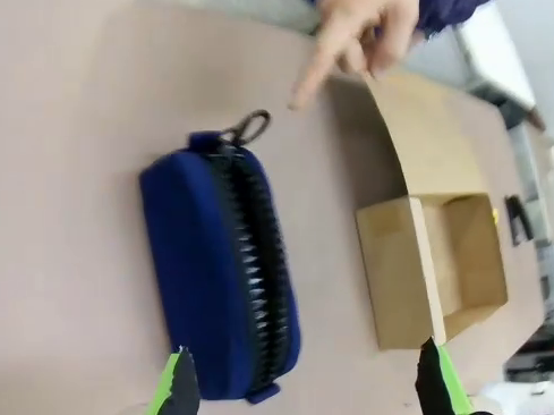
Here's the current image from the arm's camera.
distance from camera to the pouch seen at (x=218, y=272): 27.5 centimeters.
farther from camera (the point at (x=233, y=228) vs the point at (x=439, y=208)): The point at (x=439, y=208).
the point at (x=329, y=413) depth: 41.7 centimeters.
distance from camera to the point at (x=279, y=53): 50.5 centimeters.
the point at (x=118, y=409) depth value: 29.1 centimeters.
the point at (x=366, y=121) z distance from camera: 58.1 centimeters.
the point at (x=348, y=225) camera depth: 50.3 centimeters.
